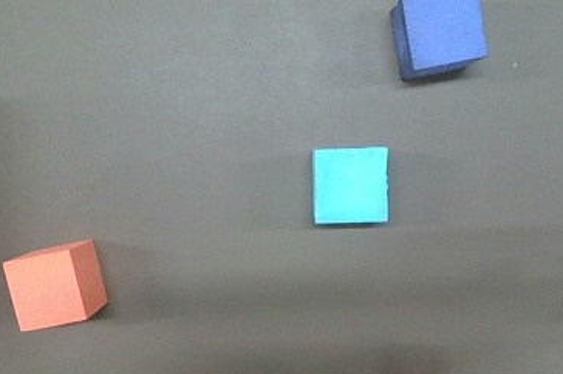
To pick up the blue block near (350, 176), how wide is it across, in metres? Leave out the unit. 0.059
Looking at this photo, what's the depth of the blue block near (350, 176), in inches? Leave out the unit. 19.1
